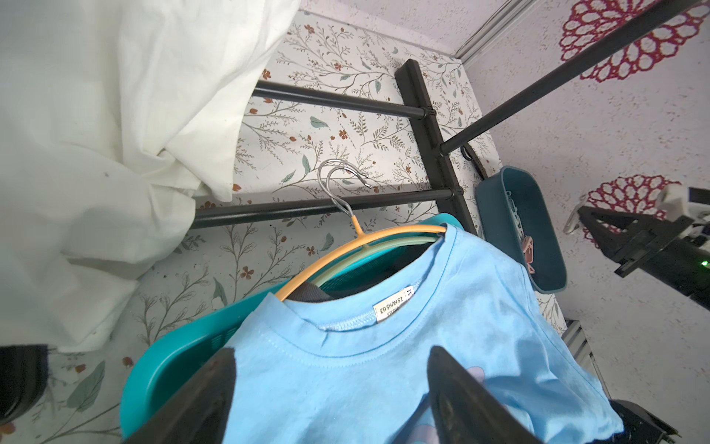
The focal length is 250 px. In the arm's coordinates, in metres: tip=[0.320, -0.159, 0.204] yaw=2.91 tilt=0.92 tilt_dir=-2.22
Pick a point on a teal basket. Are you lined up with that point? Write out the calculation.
Teal basket: pixel (176, 356)
Going straight down, the gripper lands at: (282, 343)
Gap right in the picture ≈ -0.057 m
Gap up in the picture ≈ -0.005 m
Picture right, in the arm's axes = (cos(yaw), sin(yaw)) = (cos(2.91), sin(2.91)) = (-0.973, 0.230)
Picture up, in the arm's axes = (-sin(yaw), cos(yaw)) = (-0.230, -0.973)
Move = gap right · picture right + gap up · picture up = -0.057 · (-0.973, 0.230) + (-0.005) · (-0.230, -0.973) = (0.057, -0.008) m
Goal = tip + move = (0.320, -0.159) + (0.057, -0.008) = (0.377, -0.167) m
Length of the move = √(0.057² + (-0.008)²) = 0.058 m
Lined up (within 0.02 m)? 0.058 ≥ 0.02, so no
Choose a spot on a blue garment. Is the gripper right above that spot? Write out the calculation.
Blue garment: pixel (331, 370)
Going straight down, the gripper lands at: (282, 343)
Gap right in the picture ≈ 0.038 m
Gap up in the picture ≈ -0.019 m
Picture right, in the arm's axes = (cos(yaw), sin(yaw)) = (cos(2.91), sin(2.91)) = (-0.973, 0.230)
Picture up, in the arm's axes = (-sin(yaw), cos(yaw)) = (-0.230, -0.973)
Move = gap right · picture right + gap up · picture up = 0.038 · (-0.973, 0.230) + (-0.019) · (-0.230, -0.973) = (-0.033, 0.027) m
Goal = tip + move = (0.320, -0.159) + (-0.033, 0.027) = (0.287, -0.132) m
Length of the move = √((-0.033)² + 0.027²) = 0.043 m
Lined up (within 0.02 m)? 0.043 ≥ 0.02, so no
